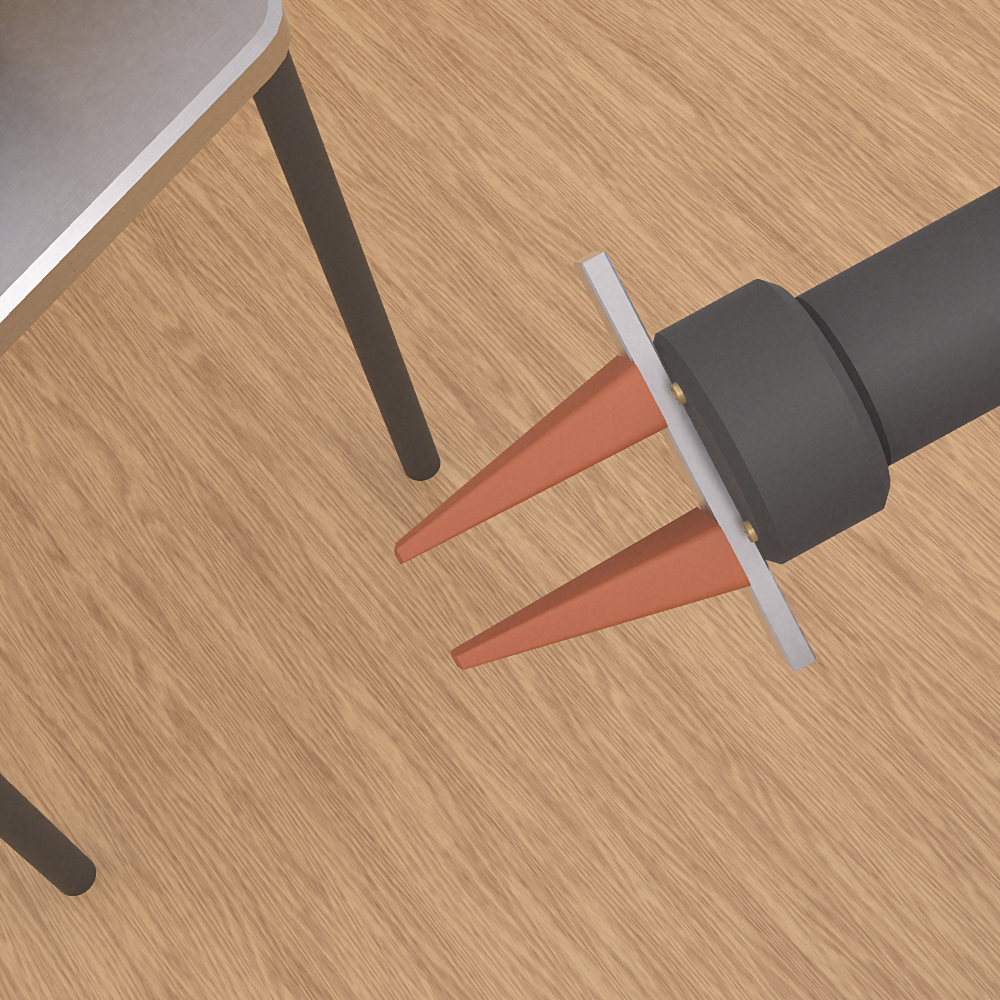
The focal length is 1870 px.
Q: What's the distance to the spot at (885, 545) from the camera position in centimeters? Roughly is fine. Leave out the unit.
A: 128
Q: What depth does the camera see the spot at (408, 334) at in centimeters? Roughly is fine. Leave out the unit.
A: 144
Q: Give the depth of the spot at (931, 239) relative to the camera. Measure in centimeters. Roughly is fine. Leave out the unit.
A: 40
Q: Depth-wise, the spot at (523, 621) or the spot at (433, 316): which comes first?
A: spot at (523, 621)
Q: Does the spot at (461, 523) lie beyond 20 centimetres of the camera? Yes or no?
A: yes
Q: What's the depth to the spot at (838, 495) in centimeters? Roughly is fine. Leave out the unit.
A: 39
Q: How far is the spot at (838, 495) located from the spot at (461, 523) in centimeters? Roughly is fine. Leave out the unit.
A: 8
